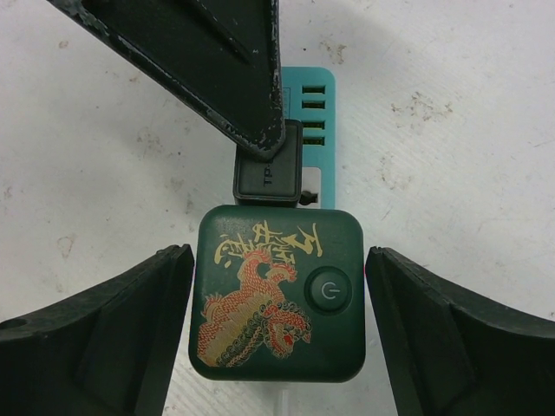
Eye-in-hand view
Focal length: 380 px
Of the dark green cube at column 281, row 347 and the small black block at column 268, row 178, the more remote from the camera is the small black block.
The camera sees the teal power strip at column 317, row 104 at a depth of 8.3 inches.
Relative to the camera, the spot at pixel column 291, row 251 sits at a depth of 4.8 inches.
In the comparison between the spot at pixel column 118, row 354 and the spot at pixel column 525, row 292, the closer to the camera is the spot at pixel column 118, row 354.
